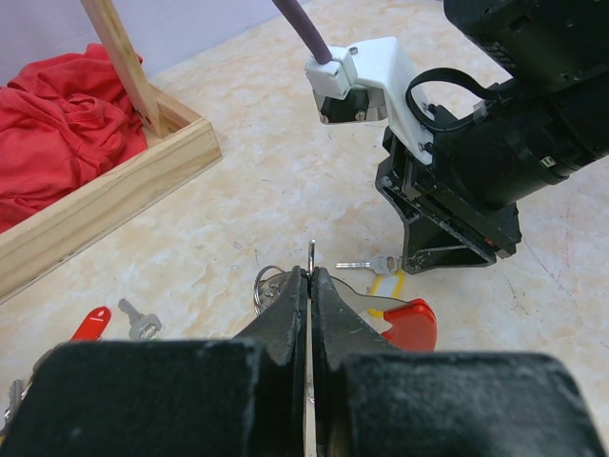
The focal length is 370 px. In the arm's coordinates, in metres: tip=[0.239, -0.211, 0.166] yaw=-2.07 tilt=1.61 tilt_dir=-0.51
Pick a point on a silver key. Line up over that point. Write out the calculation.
Silver key: at (147, 326)
Where the gripper would land: (339, 401)
Error right in the image ≈ -0.158 m
Error up in the image ≈ 0.062 m
Image right, in the arm's axes = (cos(yaw), sin(yaw)) = (cos(-2.07), sin(-2.07)) = (-0.479, -0.878)
Image up, in the arm's axes = (-sin(yaw), cos(yaw)) = (0.878, -0.479)
Move = error right * image right + error up * image up = -0.158 * (-0.479, -0.878) + 0.062 * (0.878, -0.479) = (0.130, 0.109) m
Goal = tip + move = (0.239, -0.211) + (0.130, 0.109) = (0.369, -0.102) m
Length of the move = sqrt(0.130^2 + 0.109^2) = 0.170 m
Lined up already (within 0.02 m)? 0.170 >= 0.02, so no
